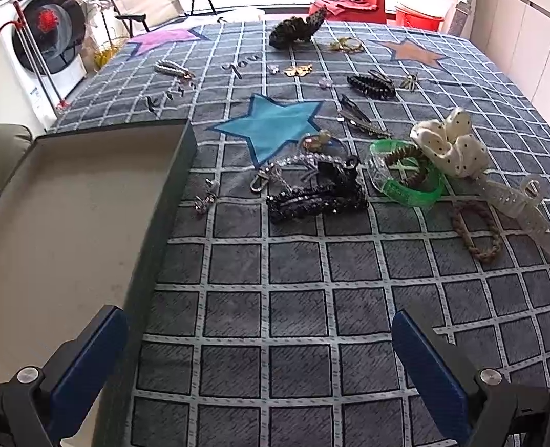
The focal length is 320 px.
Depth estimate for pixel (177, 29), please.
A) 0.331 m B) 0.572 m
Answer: B) 0.572 m
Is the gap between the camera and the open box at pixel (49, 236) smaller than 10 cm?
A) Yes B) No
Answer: B) No
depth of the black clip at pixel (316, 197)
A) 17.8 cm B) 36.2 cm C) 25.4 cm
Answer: C) 25.4 cm
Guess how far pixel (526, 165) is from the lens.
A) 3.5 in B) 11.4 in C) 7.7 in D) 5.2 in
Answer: B) 11.4 in
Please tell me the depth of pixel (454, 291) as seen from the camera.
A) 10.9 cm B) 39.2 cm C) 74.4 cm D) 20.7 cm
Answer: D) 20.7 cm
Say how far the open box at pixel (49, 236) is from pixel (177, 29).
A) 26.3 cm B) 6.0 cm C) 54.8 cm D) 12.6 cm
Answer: C) 54.8 cm
